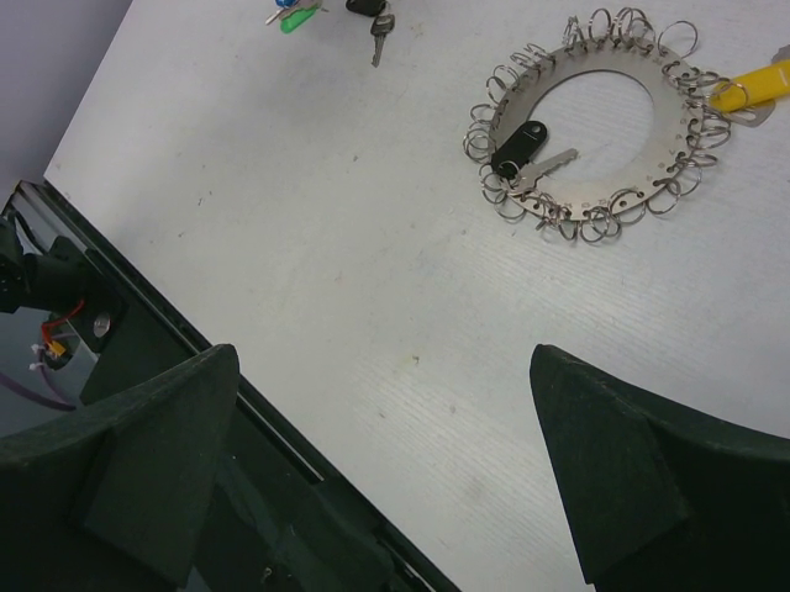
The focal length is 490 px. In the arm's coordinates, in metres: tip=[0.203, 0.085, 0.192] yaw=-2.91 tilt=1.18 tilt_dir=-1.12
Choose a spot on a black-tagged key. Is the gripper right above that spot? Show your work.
Black-tagged key: at (531, 136)
Spot straight below the gripper: (529, 391)
Offset right in the image ≈ 0.016 m
Offset up in the image ≈ 0.180 m
Image right, in the arm's axes = (cos(yaw), sin(yaw)) = (cos(-2.91), sin(-2.91)) = (-0.973, -0.230)
Image up, in the arm's axes = (-sin(yaw), cos(yaw)) = (0.230, -0.973)
Move = offset right · image right + offset up · image up = 0.016 · (-0.973, -0.230) + 0.180 · (0.230, -0.973) = (0.026, -0.179) m
Target = tip + move = (0.203, 0.085) + (0.026, -0.179) = (0.229, -0.094) m
Length of the move = √(0.026² + (-0.179)²) = 0.181 m
Lined up (within 0.02 m)? 0.181 ≥ 0.02, so no
